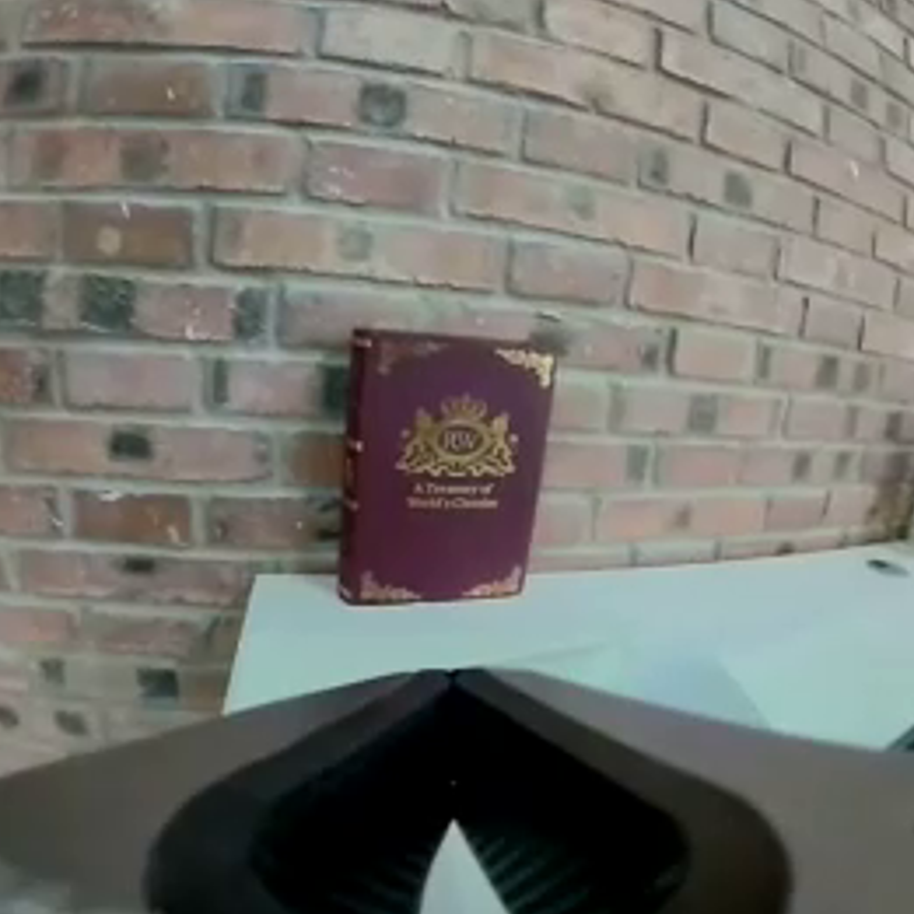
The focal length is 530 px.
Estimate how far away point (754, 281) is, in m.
0.496
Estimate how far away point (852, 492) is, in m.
0.592
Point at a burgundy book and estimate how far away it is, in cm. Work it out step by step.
Location: (446, 418)
Opposite edges: (429, 599), (455, 338)
Span in the image = sqrt((455 - 429)^2 + (599 - 338)^2) = 262 px
Real span: about 21.4 cm
Distance from the camera = focal length * real span / span in the image = 530 * 21.4 / 262 = 43.3 cm
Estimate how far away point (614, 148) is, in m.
0.437
